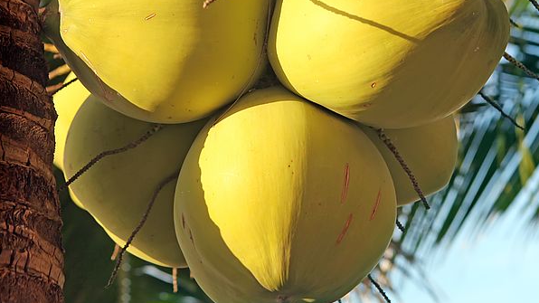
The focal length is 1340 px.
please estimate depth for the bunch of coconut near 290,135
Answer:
About 4.1 feet.
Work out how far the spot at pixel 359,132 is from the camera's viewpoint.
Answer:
About 4.2 feet.
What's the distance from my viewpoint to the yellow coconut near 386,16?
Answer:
About 3.9 feet.
